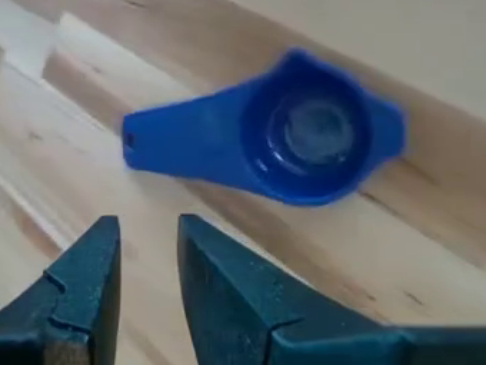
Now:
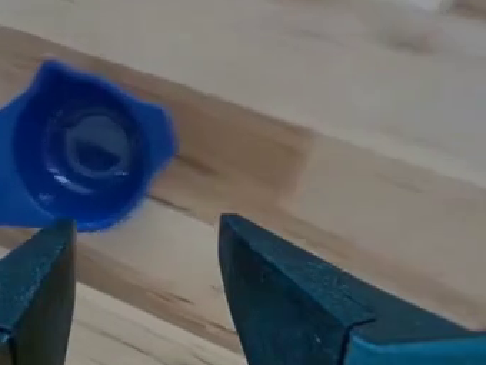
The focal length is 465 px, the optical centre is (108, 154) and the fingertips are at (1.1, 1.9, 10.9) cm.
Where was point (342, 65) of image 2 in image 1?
out of view
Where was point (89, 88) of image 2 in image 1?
[328, 79]
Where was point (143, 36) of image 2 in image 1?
[394, 40]
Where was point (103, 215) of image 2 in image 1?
[308, 196]
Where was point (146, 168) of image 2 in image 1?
[363, 164]
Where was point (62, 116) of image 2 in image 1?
[291, 101]
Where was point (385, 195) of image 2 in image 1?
out of view
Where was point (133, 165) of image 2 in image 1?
[351, 158]
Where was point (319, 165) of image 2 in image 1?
out of view
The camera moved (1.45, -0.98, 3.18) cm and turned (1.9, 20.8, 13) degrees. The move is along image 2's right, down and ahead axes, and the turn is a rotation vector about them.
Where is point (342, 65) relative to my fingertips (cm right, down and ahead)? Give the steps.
Same point in image 1: out of view, so can't triangulate
Depth by eye ≈ 14.6 cm
Right of the camera = (x - centre x) * depth / focal length = (342 - 108) * 14.6 / 465 = 7.3 cm
Down from the camera = (y - centre y) * depth / focal length = (65 - 154) * 14.6 / 465 = -2.8 cm
From the fingertips = (right, down, depth) - fingertips = (7.3, -2.8, 14.6) - (1.1, 1.9, 10.9) = (6.2, -4.7, 3.7) cm
Would closing now pinch that exact spot? no
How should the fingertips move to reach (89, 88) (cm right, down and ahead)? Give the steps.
Same point in image 1: (328, 79)
Lens distortion: small
Corrected for the turn = (328, 79) rotated by (-1.9, -20.8, -13) degrees = (127, 76)
Disparity in x = 127 - 89 = 38 px
Pixels from centre = 127 - 108 = 19 px
Depth = (focal length * move right - pixels from centre * move ahead) / disparity = (465 * 1.45 - 19 * 3.18) / 38 = (674.25 - 60.42) / 38 = 613.83 / 38 = 16.2 cm
Right of the camera = (x - centre x) * depth / focal length = (89 - 108) * 16.2 / 465 = -0.7 cm
Down from the camera = (y - centre y) * depth / focal length = (88 - 154) * 16.2 / 465 = -2.3 cm
From the fingertips = (right, down, depth) - fingertips = (-0.7, -2.3, 16.2) - (1.1, 1.9, 10.9) = (-1.8, -4.2, 5.3) cm
Would closing now pinch that exact spot? no
